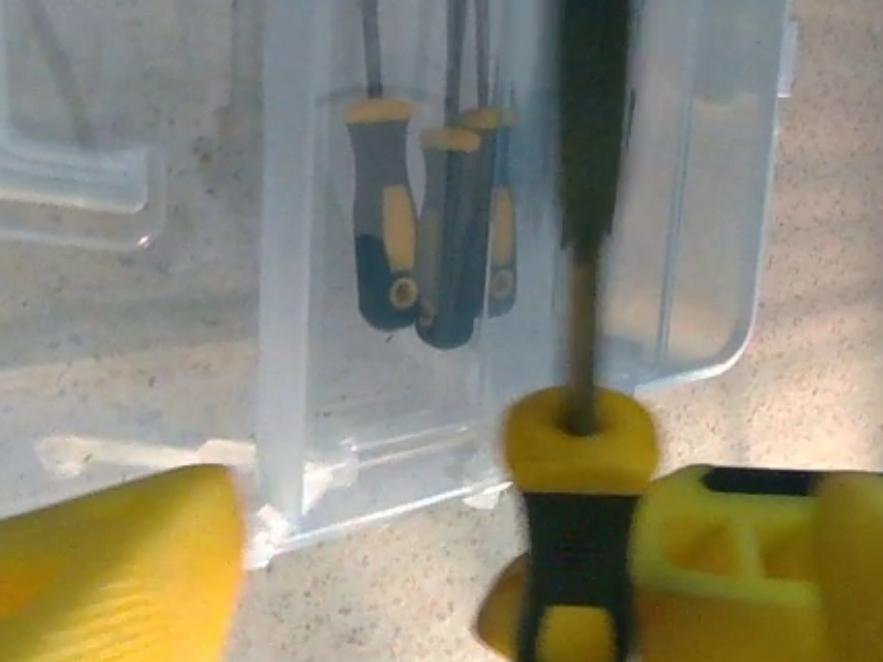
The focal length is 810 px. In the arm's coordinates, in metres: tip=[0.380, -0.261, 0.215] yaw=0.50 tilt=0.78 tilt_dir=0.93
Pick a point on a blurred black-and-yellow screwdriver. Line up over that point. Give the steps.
Blurred black-and-yellow screwdriver: pixel (575, 528)
Where the gripper would land: (523, 511)
Offset right in the image ≈ 0.001 m
Offset up in the image ≈ 0.002 m
Image right, in the arm's axes = (cos(yaw), sin(yaw)) = (cos(0.50), sin(0.50)) = (0.878, 0.479)
Image up, in the arm's axes = (-sin(yaw), cos(yaw)) = (-0.479, 0.878)
Move = offset right × image right + offset up × image up = 0.001 × (0.878, 0.479) + 0.002 × (-0.479, 0.878) = (0.000, 0.002) m
New position = tip + move = (0.380, -0.261) + (0.000, 0.002) = (0.380, -0.259) m
Distance to move = √(0.000² + 0.002²) = 0.002 m
Lined up already (within 0.02 m)? 0.002 < 0.02, so yes
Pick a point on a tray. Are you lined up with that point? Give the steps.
Tray: pixel (731, 32)
Where the gripper would land: (523, 511)
Offset right in the image ≈ 0.249 m
Offset up in the image ≈ 0.069 m
Image right, in the arm's axes = (cos(yaw), sin(yaw)) = (cos(0.50), sin(0.50)) = (0.878, 0.479)
Image up, in the arm's axes = (-sin(yaw), cos(yaw)) = (-0.479, 0.878)
Move = offset right × image right + offset up × image up = 0.249 × (0.878, 0.479) + 0.069 × (-0.479, 0.878) = (0.186, 0.180) m
New position = tip + move = (0.380, -0.261) + (0.186, 0.180) = (0.566, -0.081) m
Distance to move = √(0.186² + 0.180²) = 0.259 m
Lined up (within 0.02 m)? 0.259 ≥ 0.02, so no
